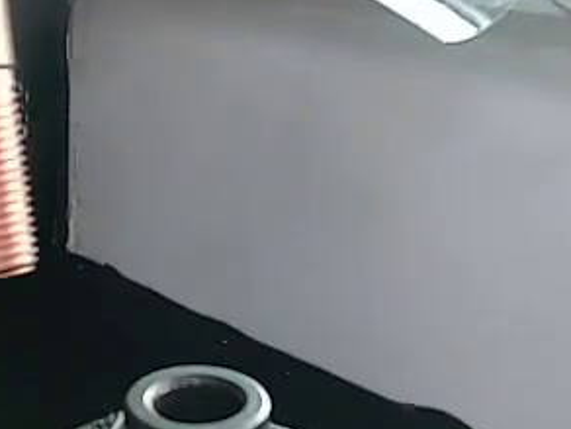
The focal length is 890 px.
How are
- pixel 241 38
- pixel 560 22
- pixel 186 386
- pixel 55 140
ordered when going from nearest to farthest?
pixel 186 386 → pixel 560 22 → pixel 241 38 → pixel 55 140

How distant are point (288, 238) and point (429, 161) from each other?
0.391 feet

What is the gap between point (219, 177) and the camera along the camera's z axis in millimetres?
632

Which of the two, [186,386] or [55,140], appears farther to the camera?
[55,140]

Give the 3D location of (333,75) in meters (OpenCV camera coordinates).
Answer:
(0.029, -0.085, 0.559)

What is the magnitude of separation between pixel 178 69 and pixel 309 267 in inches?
6.78

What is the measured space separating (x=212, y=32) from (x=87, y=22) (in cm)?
13.2

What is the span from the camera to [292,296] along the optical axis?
0.61 m

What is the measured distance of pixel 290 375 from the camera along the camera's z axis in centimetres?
62.0

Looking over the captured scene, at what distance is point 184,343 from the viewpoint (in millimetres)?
646

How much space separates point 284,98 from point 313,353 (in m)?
0.17

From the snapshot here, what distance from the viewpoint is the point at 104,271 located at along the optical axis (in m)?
0.78

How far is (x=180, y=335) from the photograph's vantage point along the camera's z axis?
0.66 meters

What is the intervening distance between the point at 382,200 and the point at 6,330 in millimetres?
299

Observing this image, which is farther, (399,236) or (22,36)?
(22,36)

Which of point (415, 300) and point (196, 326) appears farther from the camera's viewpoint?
point (196, 326)

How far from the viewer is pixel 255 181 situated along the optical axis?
61.3cm

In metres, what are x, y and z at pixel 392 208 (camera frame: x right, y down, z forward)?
(0.064, -0.003, 0.548)

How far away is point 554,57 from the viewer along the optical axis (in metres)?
0.47

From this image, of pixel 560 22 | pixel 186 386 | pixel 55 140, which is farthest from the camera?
pixel 55 140

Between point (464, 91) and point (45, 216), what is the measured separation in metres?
0.41

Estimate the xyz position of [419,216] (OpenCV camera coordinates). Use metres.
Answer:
(0.079, 0.002, 0.537)

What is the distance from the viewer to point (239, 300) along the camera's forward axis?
639 millimetres
